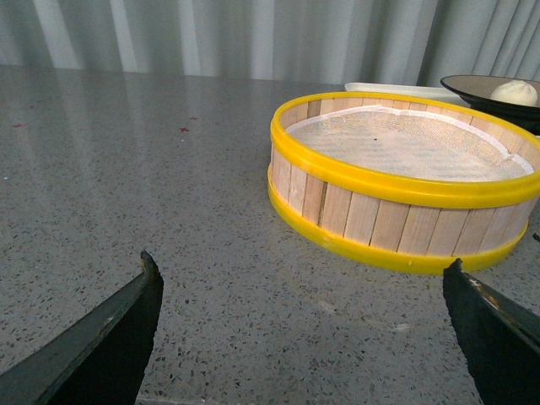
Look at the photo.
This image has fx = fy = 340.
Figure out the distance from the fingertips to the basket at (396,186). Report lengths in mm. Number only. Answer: 119
